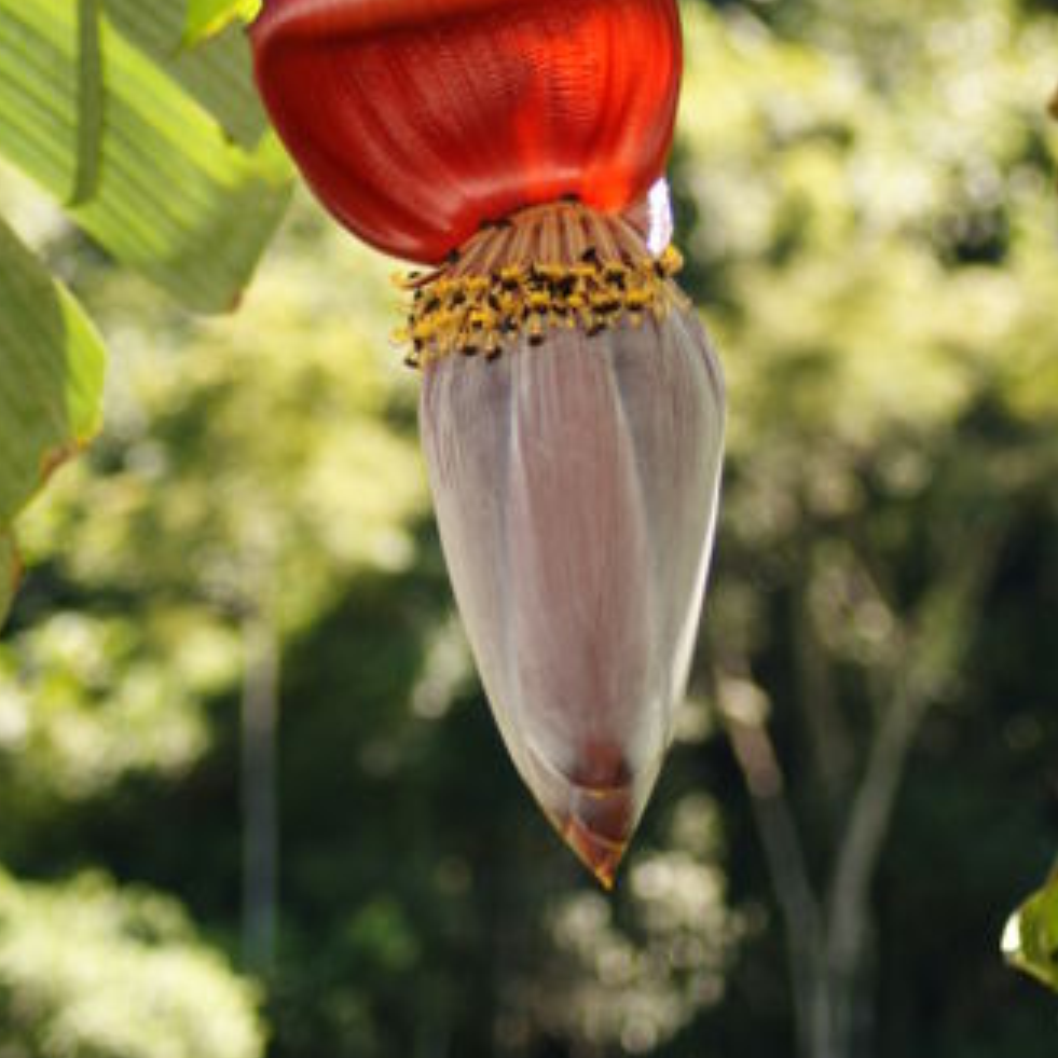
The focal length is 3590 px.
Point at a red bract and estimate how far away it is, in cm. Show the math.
Location: (473, 79)
Edge pixels: (270, 111), (677, 46)
Size in the image = √((677 - 270)² + (111 - 46)²) = 412 px
Real size ≈ 16.0 cm
Distance from the camera = focal length · real size / size in the image = 3590 · 16.0 / 412 = 139.4 cm
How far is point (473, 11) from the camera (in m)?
1.378
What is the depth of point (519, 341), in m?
1.369
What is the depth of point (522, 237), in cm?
139.9
